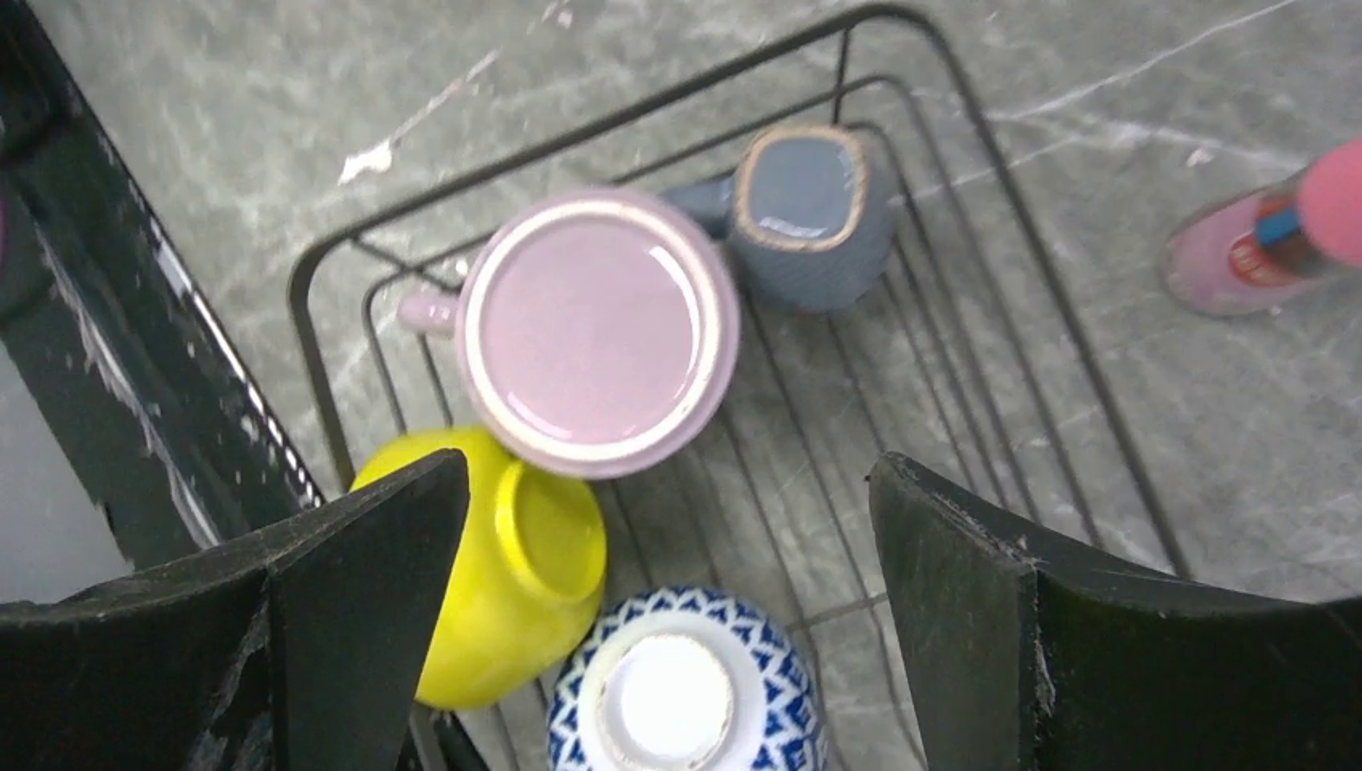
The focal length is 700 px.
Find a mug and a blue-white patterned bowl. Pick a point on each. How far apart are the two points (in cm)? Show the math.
Mug: at (527, 577), depth: about 24.1 cm
Blue-white patterned bowl: at (683, 691), depth: about 24.6 cm
Offset in the image plane: about 6.8 cm
Depth offset = 24.6 - 24.1 = 0.5 cm
Total distance = sqrt(offset in the image plane^2 + depth offset^2) = sqrt(6.8^2 + 0.5^2) = 6.8 cm
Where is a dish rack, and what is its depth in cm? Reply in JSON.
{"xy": [909, 376], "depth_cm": 33.2}
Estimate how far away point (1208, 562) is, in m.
0.308
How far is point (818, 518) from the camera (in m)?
0.335
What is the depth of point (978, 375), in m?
0.327
